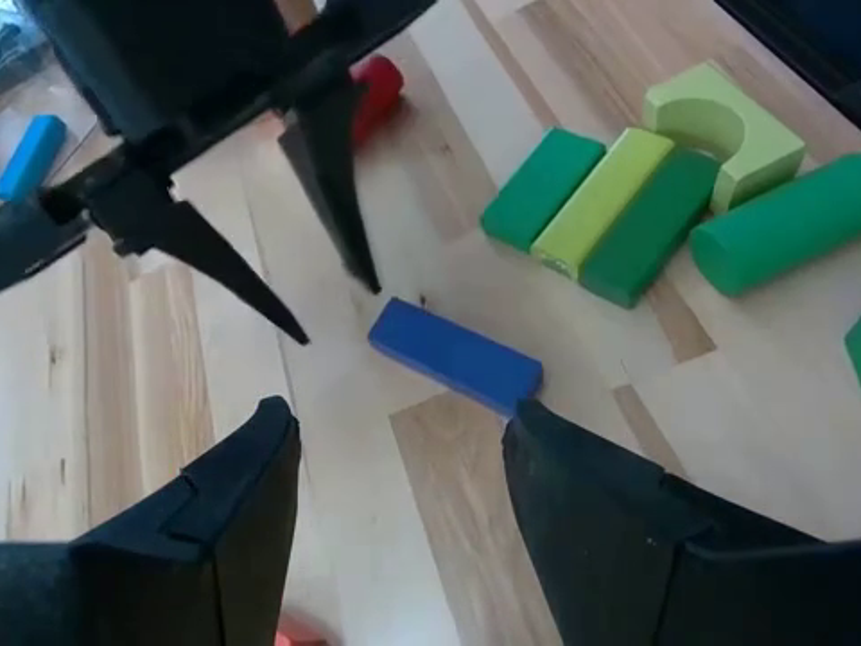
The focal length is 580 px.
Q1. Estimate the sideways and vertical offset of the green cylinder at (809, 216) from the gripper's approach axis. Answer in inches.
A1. right by 6.3; up by 0.9

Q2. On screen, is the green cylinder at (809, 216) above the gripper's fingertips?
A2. yes

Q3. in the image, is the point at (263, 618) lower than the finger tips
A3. yes

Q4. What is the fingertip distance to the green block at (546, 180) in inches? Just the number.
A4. 8.0

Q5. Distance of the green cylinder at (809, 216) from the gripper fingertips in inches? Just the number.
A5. 7.8

